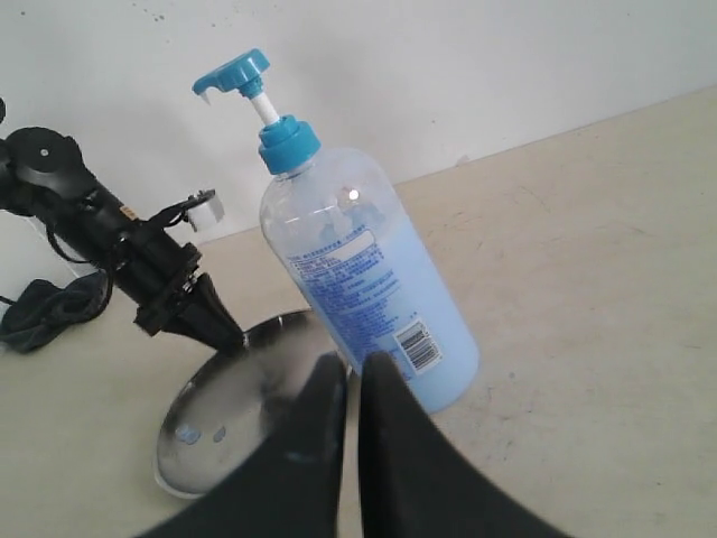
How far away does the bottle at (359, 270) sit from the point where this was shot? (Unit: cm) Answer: 32.8 cm
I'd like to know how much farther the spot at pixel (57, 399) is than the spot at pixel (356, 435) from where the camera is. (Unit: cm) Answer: 63.2 cm
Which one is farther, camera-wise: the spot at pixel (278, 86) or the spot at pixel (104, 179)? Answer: The spot at pixel (104, 179)
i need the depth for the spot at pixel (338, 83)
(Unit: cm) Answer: 68.5 cm
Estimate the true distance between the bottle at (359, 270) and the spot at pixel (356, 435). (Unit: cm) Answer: 21.9 cm
